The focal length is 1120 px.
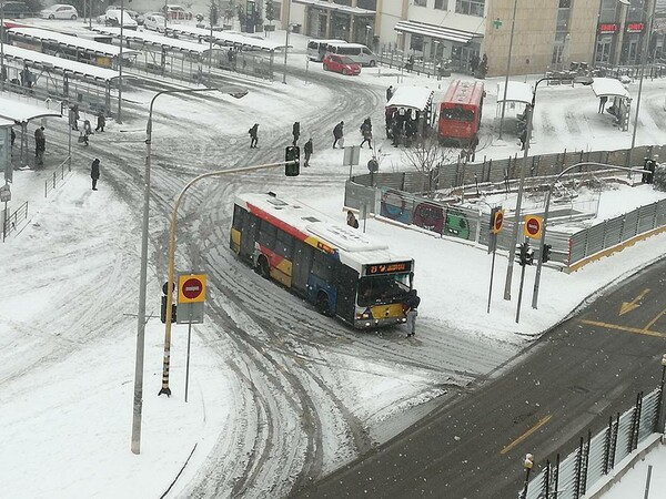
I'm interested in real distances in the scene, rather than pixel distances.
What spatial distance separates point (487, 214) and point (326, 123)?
22.5 meters

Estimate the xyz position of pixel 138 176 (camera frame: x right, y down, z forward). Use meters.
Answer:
(-8.19, -3.06, 47.09)

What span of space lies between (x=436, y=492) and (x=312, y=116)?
42.1 metres

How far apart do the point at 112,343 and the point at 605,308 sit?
50.8ft

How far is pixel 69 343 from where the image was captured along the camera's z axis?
29266mm

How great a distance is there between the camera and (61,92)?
61031 millimetres

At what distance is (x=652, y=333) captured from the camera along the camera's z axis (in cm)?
3309

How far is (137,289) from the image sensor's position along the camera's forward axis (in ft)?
111

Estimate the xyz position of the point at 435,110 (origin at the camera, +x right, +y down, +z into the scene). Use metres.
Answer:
(5.78, -7.84, 63.00)

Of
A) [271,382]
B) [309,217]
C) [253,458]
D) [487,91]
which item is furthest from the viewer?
[487,91]

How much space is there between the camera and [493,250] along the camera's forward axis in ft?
116

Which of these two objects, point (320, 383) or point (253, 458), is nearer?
point (253, 458)

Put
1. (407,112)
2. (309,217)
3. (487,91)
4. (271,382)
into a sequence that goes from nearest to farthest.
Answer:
(271,382), (309,217), (407,112), (487,91)

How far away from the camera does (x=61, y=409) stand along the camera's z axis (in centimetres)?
2486

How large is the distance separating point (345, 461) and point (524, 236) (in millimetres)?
18067

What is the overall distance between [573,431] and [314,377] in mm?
6506

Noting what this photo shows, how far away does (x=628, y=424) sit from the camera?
23453mm

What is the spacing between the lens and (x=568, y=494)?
2077 centimetres

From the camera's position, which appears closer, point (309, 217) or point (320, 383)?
point (320, 383)

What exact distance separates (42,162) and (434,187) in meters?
16.5

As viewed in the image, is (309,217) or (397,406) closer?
(397,406)

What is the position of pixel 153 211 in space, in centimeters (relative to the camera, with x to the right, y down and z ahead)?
(-686, -147, 4284)

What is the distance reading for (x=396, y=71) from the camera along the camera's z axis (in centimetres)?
7925
